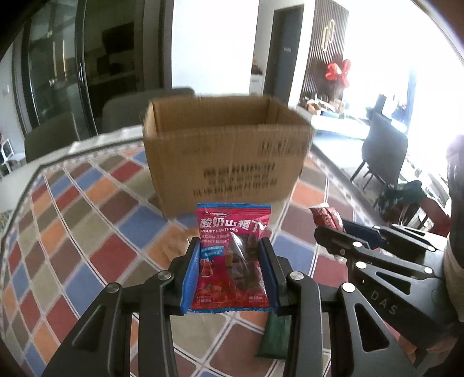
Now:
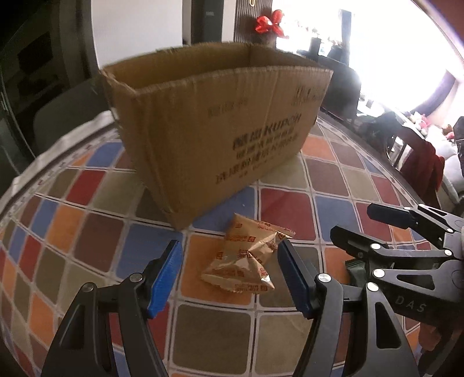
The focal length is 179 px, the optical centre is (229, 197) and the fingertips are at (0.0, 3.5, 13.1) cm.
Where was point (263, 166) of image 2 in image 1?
[239, 198]
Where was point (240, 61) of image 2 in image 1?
[258, 113]
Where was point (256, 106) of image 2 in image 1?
[218, 153]
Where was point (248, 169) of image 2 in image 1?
[223, 196]
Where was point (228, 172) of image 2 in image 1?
[203, 191]
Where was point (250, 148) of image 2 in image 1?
[220, 180]
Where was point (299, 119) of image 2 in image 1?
[273, 168]
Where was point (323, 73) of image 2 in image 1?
[298, 133]
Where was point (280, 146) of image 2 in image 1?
[255, 187]
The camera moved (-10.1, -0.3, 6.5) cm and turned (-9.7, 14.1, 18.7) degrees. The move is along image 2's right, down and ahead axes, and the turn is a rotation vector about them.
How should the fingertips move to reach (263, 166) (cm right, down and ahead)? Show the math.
In image 1: (239, 198)
Lens distortion: small
Without the rotation = (239, 198) rotated by (9.7, -14.1, -18.7) degrees = (190, 172)
Shift in x = 190 - 263 = -73 px
Pixels from centre = 190 - 229 = -39 px
Depth = (focal length * move right - pixels from centre * move ahead) / shift = (179 * (-10.1) - (-39) * 6.5) / (-73) = (-1807.9 - (-253.5)) / (-73) = -1554.4 / (-73) = 21.3 cm
Right of the camera = (x - centre x) * depth / focal length = (263 - 229) * 21.3 / 179 = 4.0 cm
Down from the camera = (y - centre y) * depth / focal length = (166 - 197) * 21.3 / 179 = -3.7 cm
Offset = (right, down, depth) - fingertips = (4.0, -3.7, 21.3) - (0.0, 3.5, 13.1) = (4.0, -7.2, 8.2) cm
If I closed now, would that point be between the fingertips? no
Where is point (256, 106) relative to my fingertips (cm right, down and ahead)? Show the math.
In image 1: (218, 153)
Lens distortion: noticeable, but triangulation still works here
Without the rotation = (218, 153) rotated by (9.7, -14.1, -18.7) degrees = (150, 130)
Shift in x = 150 - 256 = -106 px
Pixels from centre = 150 - 229 = -79 px
Depth = (focal length * move right - pixels from centre * move ahead) / shift = (179 * (-10.1) - (-79) * 6.5) / (-106) = (-1807.9 - (-513.5)) / (-106) = -1294.4 / (-106) = 12.2 cm
Right of the camera: about 2.0 cm
Down from the camera: about -6.9 cm
Offset = (right, down, depth) - fingertips = (2.0, -6.9, 12.2) - (0.0, 3.5, 13.1) = (2.0, -10.4, -0.9) cm
If I closed now, would that point be between the fingertips? no
